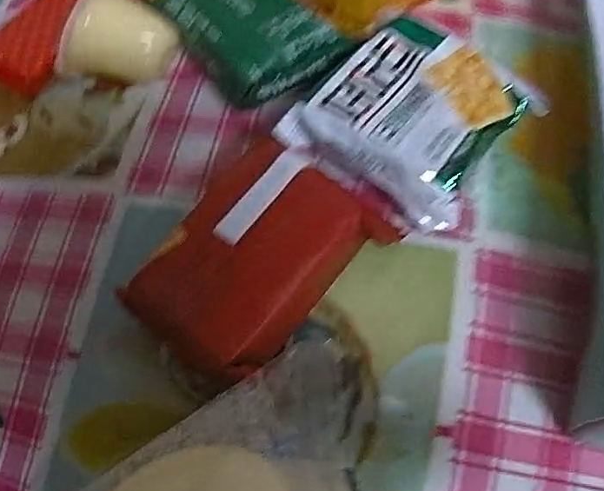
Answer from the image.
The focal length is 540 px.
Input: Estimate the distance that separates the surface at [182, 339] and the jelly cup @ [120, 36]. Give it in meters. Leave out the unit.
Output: 0.128
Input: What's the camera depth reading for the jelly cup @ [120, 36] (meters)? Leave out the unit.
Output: 0.193
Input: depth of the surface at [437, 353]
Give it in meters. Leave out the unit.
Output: 0.157
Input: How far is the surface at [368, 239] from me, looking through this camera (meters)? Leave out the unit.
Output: 0.175
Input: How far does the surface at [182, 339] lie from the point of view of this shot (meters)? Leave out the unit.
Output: 0.138
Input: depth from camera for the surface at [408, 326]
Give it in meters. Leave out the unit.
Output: 0.161
